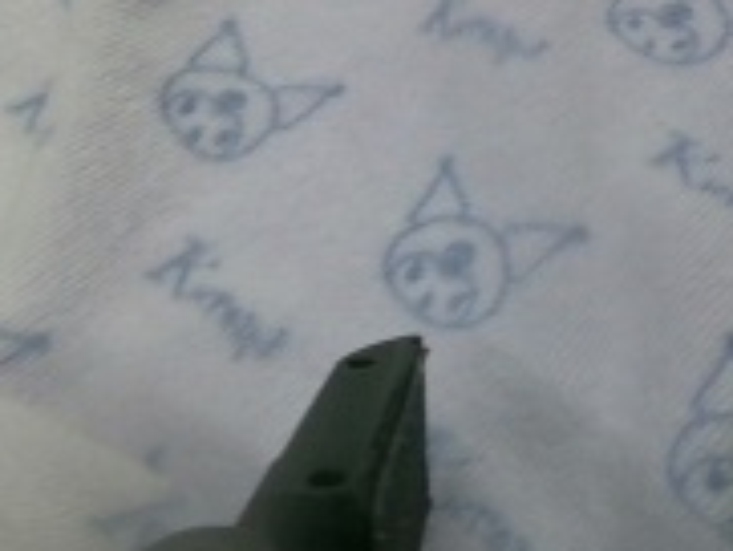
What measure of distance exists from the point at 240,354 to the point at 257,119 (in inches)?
1.79

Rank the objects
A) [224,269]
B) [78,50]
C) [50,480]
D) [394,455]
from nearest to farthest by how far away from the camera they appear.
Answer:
1. [394,455]
2. [50,480]
3. [224,269]
4. [78,50]

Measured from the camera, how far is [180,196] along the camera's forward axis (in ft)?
0.47

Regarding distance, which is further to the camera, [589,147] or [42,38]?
[42,38]

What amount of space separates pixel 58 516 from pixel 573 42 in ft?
0.33

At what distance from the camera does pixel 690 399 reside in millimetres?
95

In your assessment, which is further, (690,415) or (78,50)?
(78,50)

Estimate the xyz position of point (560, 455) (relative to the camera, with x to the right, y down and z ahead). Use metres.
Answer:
(0.022, 0.020, 0.097)

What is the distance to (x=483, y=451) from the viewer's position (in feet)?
0.33

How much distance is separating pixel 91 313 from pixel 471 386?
0.188 feet

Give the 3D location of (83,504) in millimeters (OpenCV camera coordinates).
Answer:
(-32, 26, 106)

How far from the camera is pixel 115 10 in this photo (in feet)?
0.57

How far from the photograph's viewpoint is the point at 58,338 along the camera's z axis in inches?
5.13

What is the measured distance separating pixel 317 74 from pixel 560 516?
89mm

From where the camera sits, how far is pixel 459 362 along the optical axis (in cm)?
11.0

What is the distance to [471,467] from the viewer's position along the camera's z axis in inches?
3.92

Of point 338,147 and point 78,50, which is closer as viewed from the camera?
point 338,147

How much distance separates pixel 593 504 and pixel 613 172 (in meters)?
0.05

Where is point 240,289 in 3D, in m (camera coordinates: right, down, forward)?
(-0.017, 0.002, 0.128)

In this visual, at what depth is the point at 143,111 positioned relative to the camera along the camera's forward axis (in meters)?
0.16

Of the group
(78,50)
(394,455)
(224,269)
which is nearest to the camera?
(394,455)

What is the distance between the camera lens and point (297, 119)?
14.7 cm
